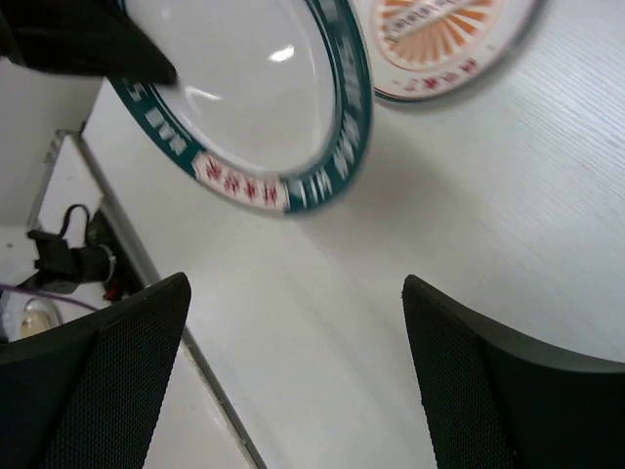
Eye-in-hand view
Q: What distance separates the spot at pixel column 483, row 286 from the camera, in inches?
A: 12.5 in.
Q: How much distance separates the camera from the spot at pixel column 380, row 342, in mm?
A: 375 mm.
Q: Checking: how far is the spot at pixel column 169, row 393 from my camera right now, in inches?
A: 22.5 in.
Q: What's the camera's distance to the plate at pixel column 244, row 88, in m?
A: 0.208 m.
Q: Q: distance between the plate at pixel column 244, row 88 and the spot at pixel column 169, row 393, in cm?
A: 51.2 cm.
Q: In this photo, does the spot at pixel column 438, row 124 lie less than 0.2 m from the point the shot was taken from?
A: No.
